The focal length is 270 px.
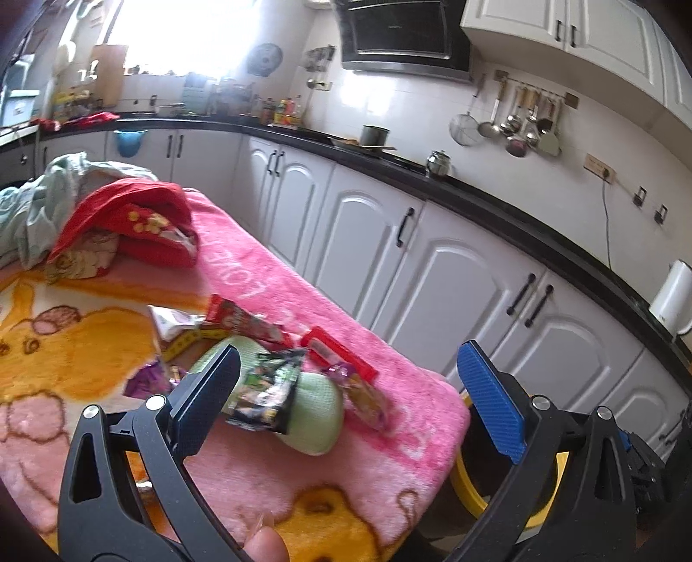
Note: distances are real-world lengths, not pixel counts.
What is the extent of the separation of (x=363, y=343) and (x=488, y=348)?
1.731 feet

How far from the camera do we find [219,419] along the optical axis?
187 millimetres

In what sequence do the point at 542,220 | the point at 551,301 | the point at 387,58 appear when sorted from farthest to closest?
the point at 387,58, the point at 542,220, the point at 551,301

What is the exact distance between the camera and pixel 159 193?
12.30 inches

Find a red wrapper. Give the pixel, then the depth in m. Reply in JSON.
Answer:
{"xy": [340, 357], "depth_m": 0.272}

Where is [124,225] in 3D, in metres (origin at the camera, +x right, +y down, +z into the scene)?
(-0.299, -0.068, 0.262)

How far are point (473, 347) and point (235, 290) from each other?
12.61 inches

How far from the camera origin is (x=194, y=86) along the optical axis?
1.321 meters

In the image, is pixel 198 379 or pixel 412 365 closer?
pixel 198 379

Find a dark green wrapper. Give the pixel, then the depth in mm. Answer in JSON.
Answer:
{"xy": [269, 396], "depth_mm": 176}

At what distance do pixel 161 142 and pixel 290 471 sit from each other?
5.064 feet

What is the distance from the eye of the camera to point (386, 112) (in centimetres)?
134.6

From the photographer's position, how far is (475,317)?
692 mm

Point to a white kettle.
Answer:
[673, 299]

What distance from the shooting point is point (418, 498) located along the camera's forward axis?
16.8 centimetres

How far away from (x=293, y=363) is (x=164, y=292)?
0.714 feet

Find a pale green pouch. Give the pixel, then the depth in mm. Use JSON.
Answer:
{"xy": [318, 418], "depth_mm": 193}

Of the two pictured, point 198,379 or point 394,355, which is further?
point 394,355

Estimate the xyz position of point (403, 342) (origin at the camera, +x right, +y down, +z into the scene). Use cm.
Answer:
(19.8, 22.9, 87.7)

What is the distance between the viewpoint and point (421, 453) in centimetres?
21.4

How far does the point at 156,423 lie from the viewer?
53mm
